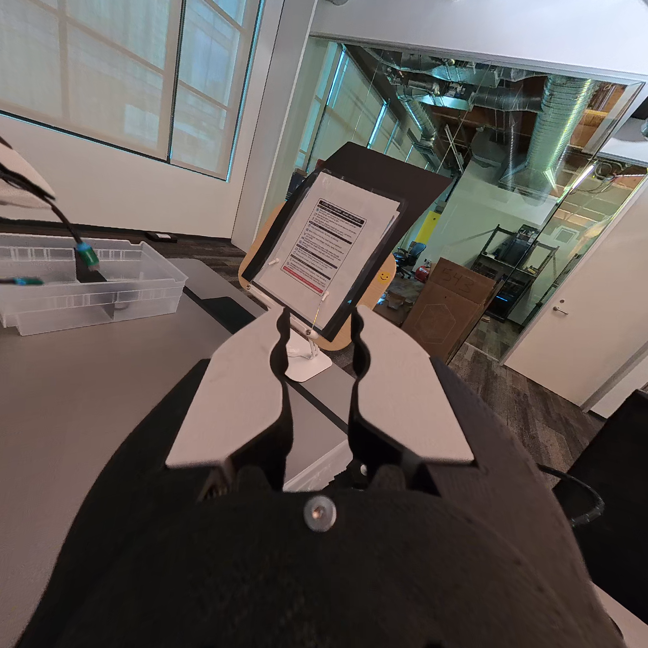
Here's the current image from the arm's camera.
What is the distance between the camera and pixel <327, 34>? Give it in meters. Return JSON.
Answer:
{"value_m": 2.731}
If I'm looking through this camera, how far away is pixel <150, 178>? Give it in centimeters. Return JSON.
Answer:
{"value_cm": 268.8}
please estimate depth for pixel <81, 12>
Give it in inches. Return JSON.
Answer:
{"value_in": 75.2}
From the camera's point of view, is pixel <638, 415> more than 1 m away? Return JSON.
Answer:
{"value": false}
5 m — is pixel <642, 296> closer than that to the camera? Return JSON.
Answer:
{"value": true}
